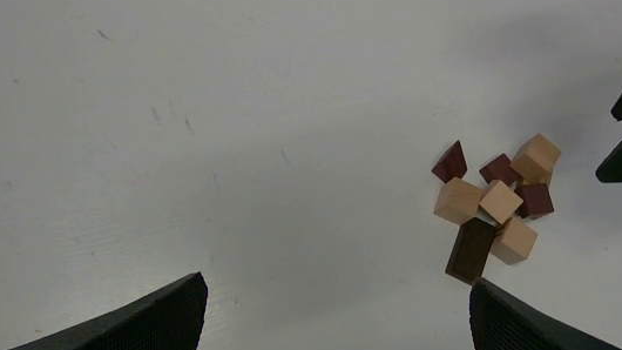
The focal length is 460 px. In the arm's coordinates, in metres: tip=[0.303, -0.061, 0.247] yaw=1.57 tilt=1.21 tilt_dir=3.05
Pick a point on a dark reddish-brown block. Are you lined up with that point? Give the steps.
Dark reddish-brown block: pixel (452, 165)
Spot straight below the gripper: (275, 339)
Offset right in the picture ≈ 0.154 m
Offset up in the picture ≈ 0.165 m
Picture right, in the arm's axes = (cos(yaw), sin(yaw)) = (cos(1.57), sin(1.57)) = (0.001, 1.000)
Picture up, in the arm's axes = (-sin(yaw), cos(yaw)) = (-1.000, 0.001)
Move = offset right * picture right + offset up * picture up = 0.154 * (0.001, 1.000) + 0.165 * (-1.000, 0.001) = (-0.165, 0.154) m
New position = tip + move = (0.303, -0.061) + (-0.165, 0.154) = (0.138, 0.093) m
Length of the move = sqrt((-0.165)^2 + 0.154^2) = 0.226 m
Lined up (within 0.02 m)? 0.226 >= 0.02, so no
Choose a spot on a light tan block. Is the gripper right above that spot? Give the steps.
Light tan block: pixel (499, 202)
Spot straight below the gripper: (275, 339)
Offset right in the picture ≈ 0.192 m
Offset up in the picture ≈ 0.126 m
Picture right, in the arm's axes = (cos(yaw), sin(yaw)) = (cos(1.57), sin(1.57)) = (0.001, 1.000)
Picture up, in the arm's axes = (-sin(yaw), cos(yaw)) = (-1.000, 0.001)
Move = offset right * picture right + offset up * picture up = 0.192 * (0.001, 1.000) + 0.126 * (-1.000, 0.001) = (-0.126, 0.192) m
New position = tip + move = (0.303, -0.061) + (-0.126, 0.192) = (0.177, 0.131) m
Length of the move = sqrt((-0.126)^2 + 0.192^2) = 0.230 m
Lined up (within 0.02 m)? 0.230 >= 0.02, so no
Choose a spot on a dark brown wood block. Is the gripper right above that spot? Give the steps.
Dark brown wood block: pixel (475, 235)
Spot straight below the gripper: (275, 339)
Offset right in the picture ≈ 0.175 m
Offset up in the picture ≈ 0.098 m
Picture right, in the arm's axes = (cos(yaw), sin(yaw)) = (cos(1.57), sin(1.57)) = (0.001, 1.000)
Picture up, in the arm's axes = (-sin(yaw), cos(yaw)) = (-1.000, 0.001)
Move = offset right * picture right + offset up * picture up = 0.175 * (0.001, 1.000) + 0.098 * (-1.000, 0.001) = (-0.098, 0.175) m
New position = tip + move = (0.303, -0.061) + (-0.098, 0.175) = (0.205, 0.114) m
Length of the move = sqrt((-0.098)^2 + 0.175^2) = 0.201 m
Lined up (within 0.02 m)? 0.201 >= 0.02, so no
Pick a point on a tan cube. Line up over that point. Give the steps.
Tan cube: pixel (460, 197)
Spot straight below the gripper: (275, 339)
Offset right in the picture ≈ 0.155 m
Offset up in the picture ≈ 0.127 m
Picture right, in the arm's axes = (cos(yaw), sin(yaw)) = (cos(1.57), sin(1.57)) = (0.001, 1.000)
Picture up, in the arm's axes = (-sin(yaw), cos(yaw)) = (-1.000, 0.001)
Move = offset right * picture right + offset up * picture up = 0.155 * (0.001, 1.000) + 0.127 * (-1.000, 0.001) = (-0.127, 0.155) m
New position = tip + move = (0.303, -0.061) + (-0.127, 0.155) = (0.176, 0.094) m
Length of the move = sqrt((-0.127)^2 + 0.155^2) = 0.200 m
Lined up already (within 0.02 m)? 0.200 >= 0.02, so no
